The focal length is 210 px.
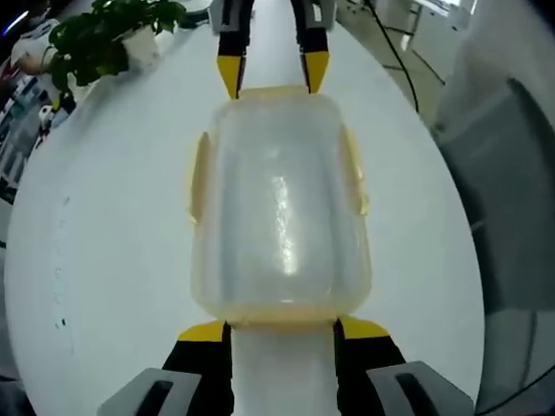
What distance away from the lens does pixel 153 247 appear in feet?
0.656

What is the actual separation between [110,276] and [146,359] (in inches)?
4.20

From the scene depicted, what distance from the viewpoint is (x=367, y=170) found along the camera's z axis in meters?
0.220

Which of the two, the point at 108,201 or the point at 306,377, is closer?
the point at 306,377

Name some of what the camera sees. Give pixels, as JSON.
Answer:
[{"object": "cable", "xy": [395, 55]}, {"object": "potted plant", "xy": [106, 35]}, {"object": "white table", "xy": [96, 251]}, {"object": "clear plastic food container", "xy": [279, 211]}, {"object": "grey cover", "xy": [518, 211]}]

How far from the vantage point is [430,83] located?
1442 millimetres

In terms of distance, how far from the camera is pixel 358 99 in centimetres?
26.6

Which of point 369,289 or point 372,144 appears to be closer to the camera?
point 369,289

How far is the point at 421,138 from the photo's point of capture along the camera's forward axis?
238 millimetres

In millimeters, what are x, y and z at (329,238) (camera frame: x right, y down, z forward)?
(46, 27, 183)

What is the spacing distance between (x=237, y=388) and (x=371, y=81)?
0.450 metres

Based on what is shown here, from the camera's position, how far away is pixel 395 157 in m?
0.226

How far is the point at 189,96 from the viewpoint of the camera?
0.292 metres

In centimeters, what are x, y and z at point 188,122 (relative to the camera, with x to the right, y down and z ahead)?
(-12.6, -12.3, 26.7)

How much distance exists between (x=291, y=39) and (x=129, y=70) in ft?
1.375

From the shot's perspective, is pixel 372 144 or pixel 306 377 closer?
pixel 306 377

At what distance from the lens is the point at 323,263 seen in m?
0.174

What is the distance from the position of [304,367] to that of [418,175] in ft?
0.800
